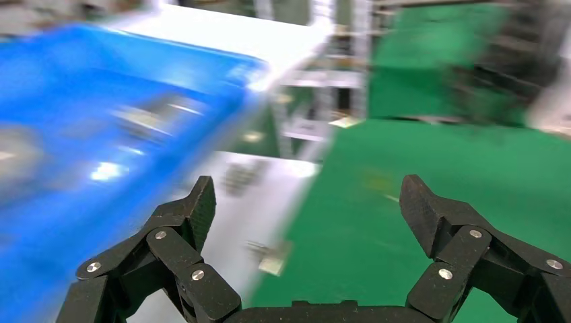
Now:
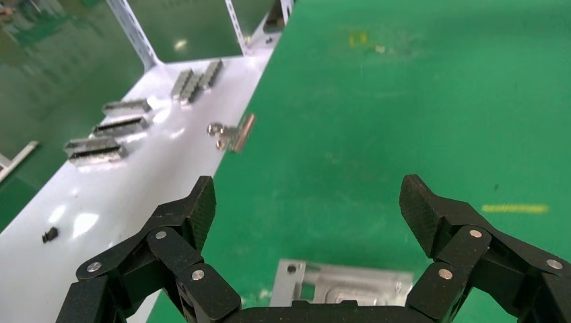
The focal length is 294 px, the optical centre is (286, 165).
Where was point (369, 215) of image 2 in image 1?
out of view
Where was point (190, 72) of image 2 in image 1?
[239, 167]
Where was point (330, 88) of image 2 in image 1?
[354, 232]
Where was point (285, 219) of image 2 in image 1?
out of view
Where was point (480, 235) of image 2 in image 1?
on the gripper
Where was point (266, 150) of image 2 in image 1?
[297, 283]
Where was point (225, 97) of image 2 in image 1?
[265, 198]
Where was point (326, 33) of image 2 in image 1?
[357, 172]
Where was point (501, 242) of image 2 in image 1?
on the gripper
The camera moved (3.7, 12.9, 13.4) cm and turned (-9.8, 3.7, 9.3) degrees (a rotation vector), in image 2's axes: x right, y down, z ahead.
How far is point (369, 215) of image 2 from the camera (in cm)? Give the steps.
Match in image 1: out of view, so can't triangulate
Depth ≈ 29.5 cm
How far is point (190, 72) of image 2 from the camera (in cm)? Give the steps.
Match in image 1: (239, 167)
Lens distortion: small
Without the rotation = (239, 167) rotated by (9.8, -3.7, -9.3) degrees = (216, 126)
Disparity in y = 126 − 72 = 54 px
Pixels from centre = 126 − 165 = -39 px
Depth = (focal length × move down − pixels from centre × move ahead) ÷ disparity = (294 × 12.9 − (-39) × 13.4) ÷ 54 = (3792.6 − (-522.6)) ÷ 54 = 4315.2 ÷ 54 = 79.9 cm
